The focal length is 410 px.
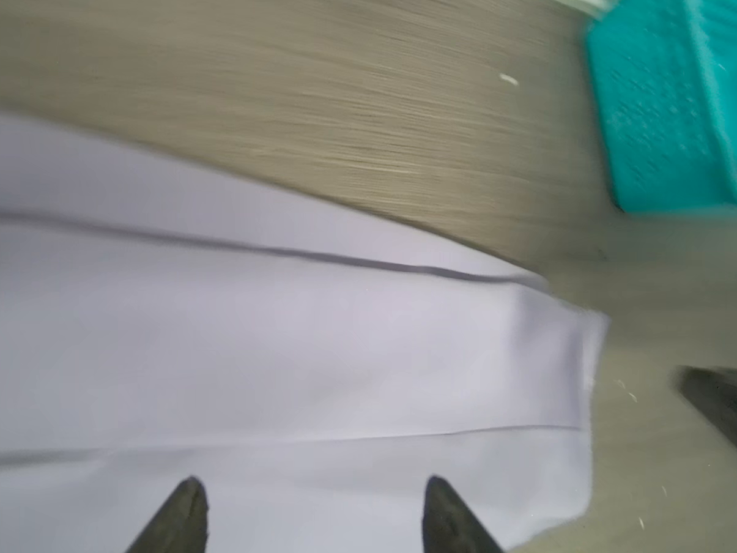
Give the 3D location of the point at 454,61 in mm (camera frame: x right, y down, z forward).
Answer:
(73, -179, 380)

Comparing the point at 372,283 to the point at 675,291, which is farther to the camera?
the point at 675,291

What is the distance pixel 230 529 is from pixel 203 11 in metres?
0.31

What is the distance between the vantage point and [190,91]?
250 millimetres

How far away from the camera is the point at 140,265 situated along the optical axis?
0.22 metres

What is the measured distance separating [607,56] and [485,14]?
13.2cm

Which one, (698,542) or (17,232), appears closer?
(17,232)

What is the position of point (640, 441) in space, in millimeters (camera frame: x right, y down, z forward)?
(239, 139, 414)

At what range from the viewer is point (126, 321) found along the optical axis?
0.21m

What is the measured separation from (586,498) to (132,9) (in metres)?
0.48

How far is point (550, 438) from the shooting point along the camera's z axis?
0.36 m

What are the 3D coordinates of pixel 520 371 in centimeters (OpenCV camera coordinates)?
(11.7, 7.0, 35.2)

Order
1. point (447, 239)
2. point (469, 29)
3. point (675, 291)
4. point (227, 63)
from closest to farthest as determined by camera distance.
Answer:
point (227, 63) < point (447, 239) < point (469, 29) < point (675, 291)

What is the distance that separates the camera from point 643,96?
413mm

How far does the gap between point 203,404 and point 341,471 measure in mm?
96

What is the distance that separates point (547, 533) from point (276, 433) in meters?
0.23

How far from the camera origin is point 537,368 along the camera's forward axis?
363 mm

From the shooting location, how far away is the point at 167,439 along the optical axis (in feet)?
0.69

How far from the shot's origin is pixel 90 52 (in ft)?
0.73

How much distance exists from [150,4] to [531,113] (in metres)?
0.34

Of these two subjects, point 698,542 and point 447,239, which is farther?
point 698,542

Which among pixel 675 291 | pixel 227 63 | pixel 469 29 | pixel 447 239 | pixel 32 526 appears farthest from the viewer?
pixel 675 291

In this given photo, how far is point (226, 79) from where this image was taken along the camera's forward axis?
10.44 inches
